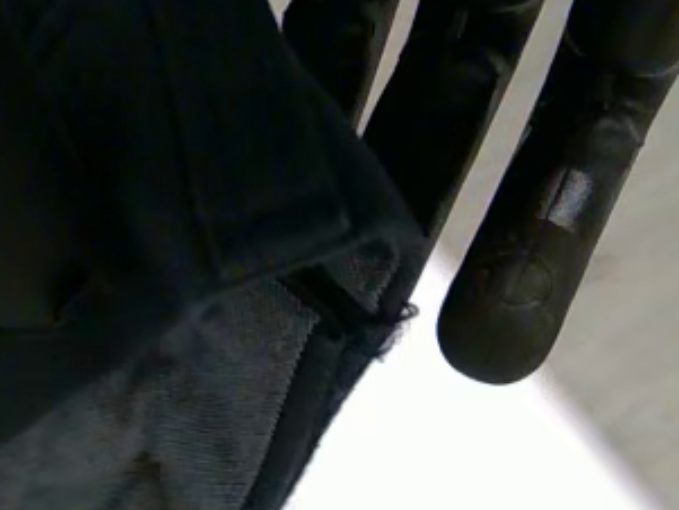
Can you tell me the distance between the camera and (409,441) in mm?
438

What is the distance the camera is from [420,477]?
1.382ft

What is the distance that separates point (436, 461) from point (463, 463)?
0.025 metres

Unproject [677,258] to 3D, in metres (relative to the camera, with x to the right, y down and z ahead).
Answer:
(0.206, 0.004, 0.579)

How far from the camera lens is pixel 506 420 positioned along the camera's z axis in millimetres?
535

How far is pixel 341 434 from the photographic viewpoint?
1.309 ft

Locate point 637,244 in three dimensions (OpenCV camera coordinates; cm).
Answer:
(18.5, -0.4, 58.9)

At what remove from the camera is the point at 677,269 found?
1.901 feet

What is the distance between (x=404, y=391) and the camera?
469mm

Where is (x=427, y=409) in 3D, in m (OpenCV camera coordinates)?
(0.046, 0.082, 0.474)

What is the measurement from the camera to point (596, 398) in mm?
610

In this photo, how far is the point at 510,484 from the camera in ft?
1.585

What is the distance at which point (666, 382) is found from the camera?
0.589 m
